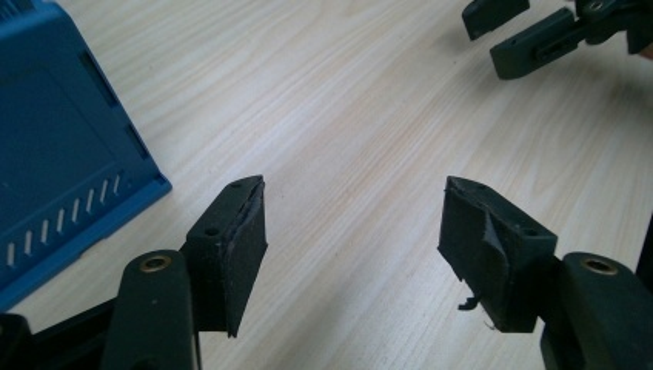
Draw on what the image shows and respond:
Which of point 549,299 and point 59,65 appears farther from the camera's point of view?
point 59,65

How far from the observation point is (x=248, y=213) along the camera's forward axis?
8.6 centimetres

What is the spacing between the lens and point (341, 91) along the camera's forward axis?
216 mm

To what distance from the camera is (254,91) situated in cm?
20.7

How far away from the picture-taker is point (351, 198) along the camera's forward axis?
0.594 ft

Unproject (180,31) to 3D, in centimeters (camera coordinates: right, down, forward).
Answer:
(-9.8, -10.3, 22.3)

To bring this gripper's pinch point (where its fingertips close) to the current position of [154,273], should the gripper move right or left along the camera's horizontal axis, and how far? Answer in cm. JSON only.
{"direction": "left", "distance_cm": 4.3}

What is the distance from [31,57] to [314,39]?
0.18 metres

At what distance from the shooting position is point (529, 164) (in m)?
0.21

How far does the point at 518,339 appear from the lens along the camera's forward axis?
15.7 centimetres

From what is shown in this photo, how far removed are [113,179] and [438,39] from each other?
23.6 centimetres

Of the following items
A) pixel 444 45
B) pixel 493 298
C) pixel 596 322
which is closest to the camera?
pixel 596 322

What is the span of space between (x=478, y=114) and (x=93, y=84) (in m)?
0.21

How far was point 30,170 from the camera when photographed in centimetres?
11.2

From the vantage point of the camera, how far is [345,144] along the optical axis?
0.647ft

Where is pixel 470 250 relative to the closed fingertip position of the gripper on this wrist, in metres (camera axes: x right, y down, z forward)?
(0.028, 0.009, -0.027)

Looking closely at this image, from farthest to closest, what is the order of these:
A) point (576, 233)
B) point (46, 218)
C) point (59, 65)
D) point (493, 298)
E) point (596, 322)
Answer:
point (576, 233) > point (46, 218) > point (59, 65) > point (493, 298) > point (596, 322)

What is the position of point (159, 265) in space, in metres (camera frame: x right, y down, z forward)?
(-0.034, 0.017, 0.068)

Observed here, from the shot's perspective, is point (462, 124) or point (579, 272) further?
point (462, 124)

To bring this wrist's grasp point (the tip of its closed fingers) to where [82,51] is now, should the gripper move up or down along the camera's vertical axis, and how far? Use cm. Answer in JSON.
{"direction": "up", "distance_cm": 4.8}

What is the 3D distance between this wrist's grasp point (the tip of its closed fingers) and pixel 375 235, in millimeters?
64

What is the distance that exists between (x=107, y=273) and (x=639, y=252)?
0.28 metres

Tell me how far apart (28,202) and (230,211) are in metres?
0.09

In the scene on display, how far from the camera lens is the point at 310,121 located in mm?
202

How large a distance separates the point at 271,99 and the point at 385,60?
8.8 cm

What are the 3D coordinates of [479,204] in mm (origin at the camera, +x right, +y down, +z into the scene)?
(39, 5, 84)

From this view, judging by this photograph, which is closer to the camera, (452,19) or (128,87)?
(128,87)
